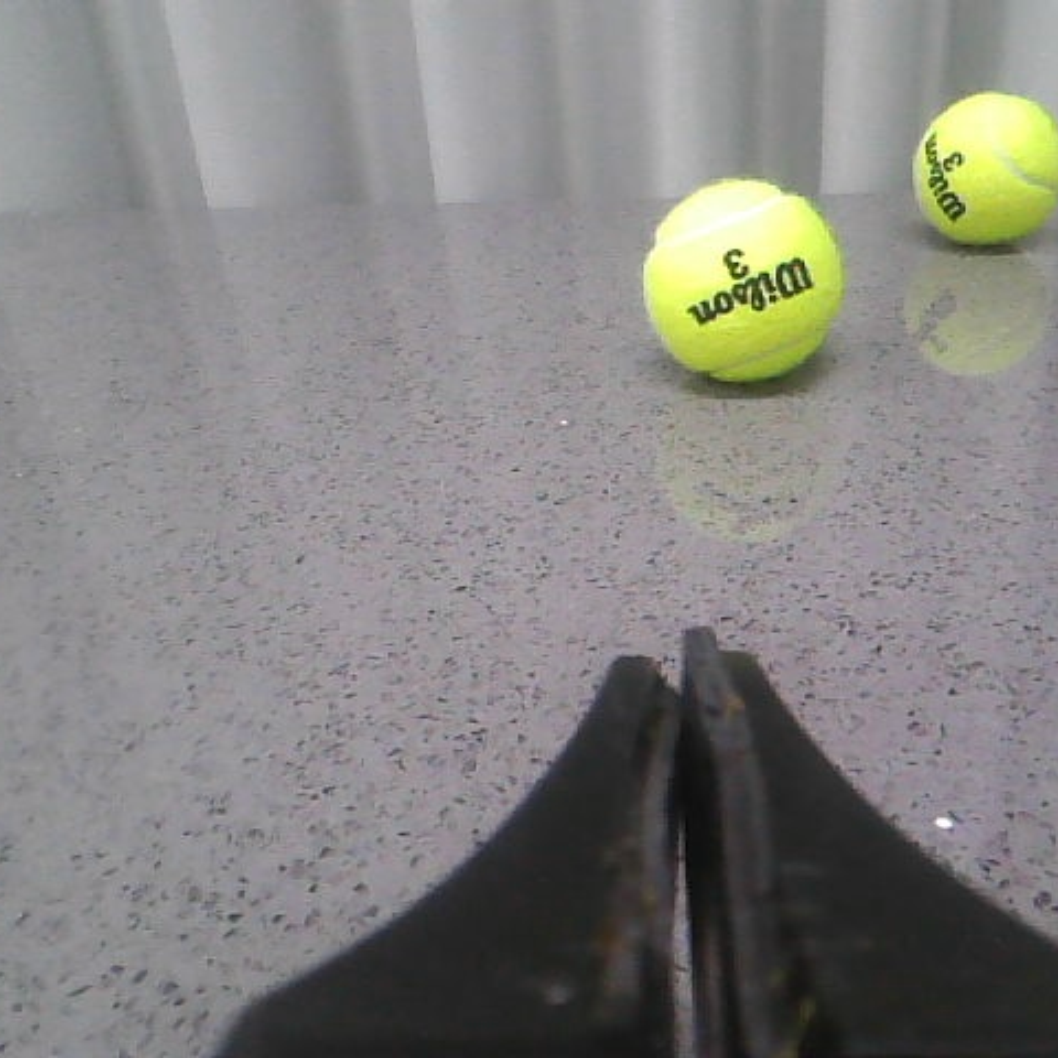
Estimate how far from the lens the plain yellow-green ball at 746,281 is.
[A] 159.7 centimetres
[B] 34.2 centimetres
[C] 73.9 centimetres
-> B
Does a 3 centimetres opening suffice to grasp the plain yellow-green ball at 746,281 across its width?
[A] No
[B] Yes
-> A
